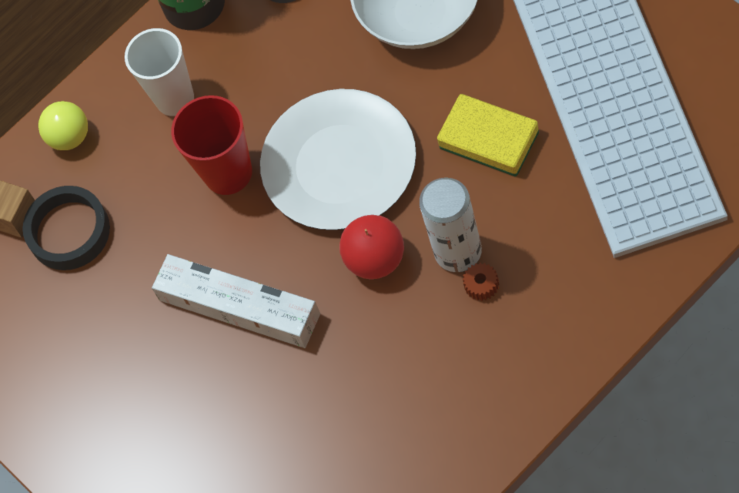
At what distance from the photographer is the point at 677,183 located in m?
2.278

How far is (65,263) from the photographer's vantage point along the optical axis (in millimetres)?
2351

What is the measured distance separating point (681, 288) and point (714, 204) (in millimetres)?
101

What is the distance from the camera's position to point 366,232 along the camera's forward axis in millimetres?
2248

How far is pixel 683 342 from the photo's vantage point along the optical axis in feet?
10.152

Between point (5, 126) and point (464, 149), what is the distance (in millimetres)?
964

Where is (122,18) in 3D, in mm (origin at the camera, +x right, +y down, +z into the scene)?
(-368, -338, 3096)

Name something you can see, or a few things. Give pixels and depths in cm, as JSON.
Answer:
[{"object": "box", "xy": [236, 300], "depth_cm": 227.8}, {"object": "can", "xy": [450, 224], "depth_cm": 217.9}]

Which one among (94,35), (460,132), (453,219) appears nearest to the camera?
(453,219)

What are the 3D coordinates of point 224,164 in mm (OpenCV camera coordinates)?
(-160, -90, 2295)

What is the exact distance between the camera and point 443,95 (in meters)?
2.389

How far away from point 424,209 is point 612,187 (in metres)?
0.236

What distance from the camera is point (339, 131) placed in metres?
2.385

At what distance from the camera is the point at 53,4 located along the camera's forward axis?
9.672 ft

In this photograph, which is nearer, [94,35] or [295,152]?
[295,152]

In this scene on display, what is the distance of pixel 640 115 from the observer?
2323mm

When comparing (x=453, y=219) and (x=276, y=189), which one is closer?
(x=453, y=219)

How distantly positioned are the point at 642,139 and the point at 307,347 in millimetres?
436
